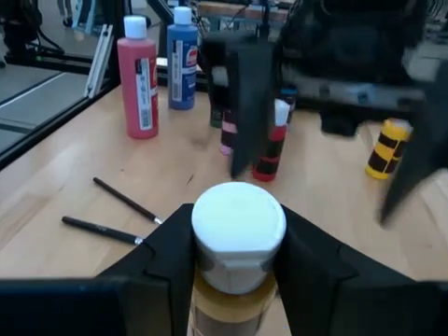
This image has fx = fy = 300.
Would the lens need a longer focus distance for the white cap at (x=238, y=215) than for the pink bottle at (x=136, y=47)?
No.
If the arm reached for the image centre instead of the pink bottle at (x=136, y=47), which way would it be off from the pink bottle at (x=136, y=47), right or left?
Right.
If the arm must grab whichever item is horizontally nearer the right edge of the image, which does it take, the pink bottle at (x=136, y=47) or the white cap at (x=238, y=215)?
The white cap.
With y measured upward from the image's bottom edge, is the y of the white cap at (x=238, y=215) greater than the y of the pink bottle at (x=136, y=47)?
No.
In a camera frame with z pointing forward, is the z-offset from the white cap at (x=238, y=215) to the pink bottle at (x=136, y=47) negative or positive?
Positive.
